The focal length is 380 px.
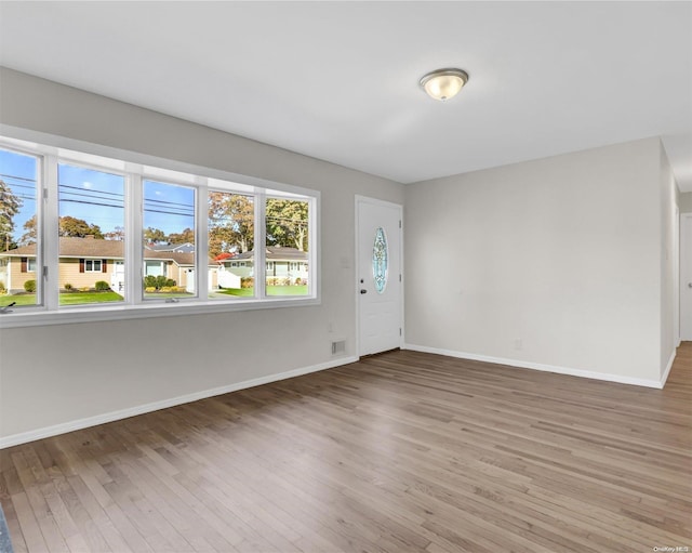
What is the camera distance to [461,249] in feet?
18.2

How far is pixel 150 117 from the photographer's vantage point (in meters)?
3.38

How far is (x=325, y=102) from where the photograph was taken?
3230 mm

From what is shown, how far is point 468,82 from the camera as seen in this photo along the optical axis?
289 centimetres

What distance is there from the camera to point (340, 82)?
2.90 m

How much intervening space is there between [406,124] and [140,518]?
12.0ft

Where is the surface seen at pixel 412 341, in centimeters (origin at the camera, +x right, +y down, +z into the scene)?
(109, 106, 615)

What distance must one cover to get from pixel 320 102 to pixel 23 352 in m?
3.00

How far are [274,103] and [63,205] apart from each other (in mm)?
1952

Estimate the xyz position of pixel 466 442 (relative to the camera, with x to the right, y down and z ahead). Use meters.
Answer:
(0.89, 1.22, 2.77)

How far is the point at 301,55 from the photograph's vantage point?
2.55 meters

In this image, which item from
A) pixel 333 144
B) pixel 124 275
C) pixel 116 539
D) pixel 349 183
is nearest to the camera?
pixel 116 539

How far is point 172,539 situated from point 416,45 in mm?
3089

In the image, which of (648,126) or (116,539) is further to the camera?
(648,126)

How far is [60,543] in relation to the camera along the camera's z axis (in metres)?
1.75

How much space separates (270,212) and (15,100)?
94.8 inches

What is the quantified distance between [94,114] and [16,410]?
234 centimetres

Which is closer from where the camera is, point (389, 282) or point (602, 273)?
point (602, 273)

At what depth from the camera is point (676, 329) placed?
5.94 meters

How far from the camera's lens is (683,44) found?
7.91ft

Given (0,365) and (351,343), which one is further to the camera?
(351,343)

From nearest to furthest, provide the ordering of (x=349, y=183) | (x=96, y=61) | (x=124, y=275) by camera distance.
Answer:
(x=96, y=61) < (x=124, y=275) < (x=349, y=183)

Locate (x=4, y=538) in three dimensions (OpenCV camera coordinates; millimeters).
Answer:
(-927, 711, 1021)
